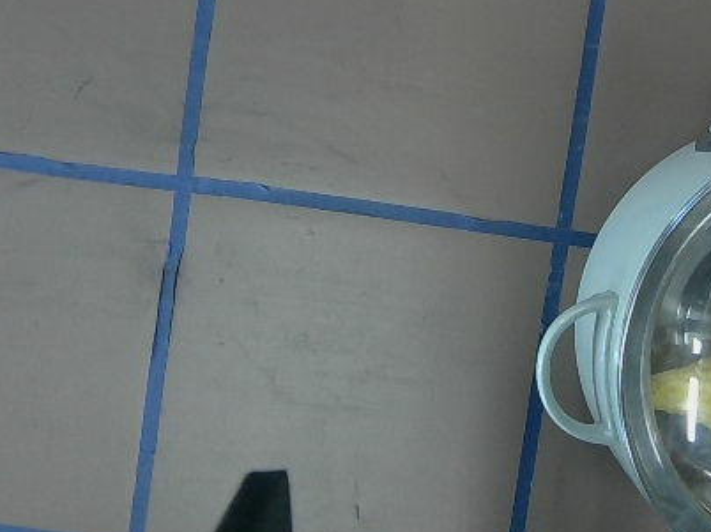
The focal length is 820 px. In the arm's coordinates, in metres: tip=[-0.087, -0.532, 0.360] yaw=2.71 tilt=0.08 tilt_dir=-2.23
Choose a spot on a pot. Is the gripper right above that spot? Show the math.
Pot: at (616, 294)
Going straight down, the gripper lands at: (480, 266)
Gap right in the picture ≈ 0.063 m
Gap up in the picture ≈ -0.002 m
Picture right, in the arm's axes = (cos(yaw), sin(yaw)) = (cos(2.71), sin(2.71)) = (-0.908, 0.418)
Picture up, in the arm's axes = (-sin(yaw), cos(yaw)) = (-0.418, -0.908)
Move = gap right × picture right + gap up × picture up = 0.063 × (-0.908, 0.418) + (-0.002) × (-0.418, -0.908) = (-0.056, 0.028) m
Target = tip + move = (-0.087, -0.532) + (-0.056, 0.028) = (-0.143, -0.504) m
Length of the move = √((-0.056)² + 0.028²) = 0.063 m
Lined up (within 0.02 m)? 0.063 ≥ 0.02, so no
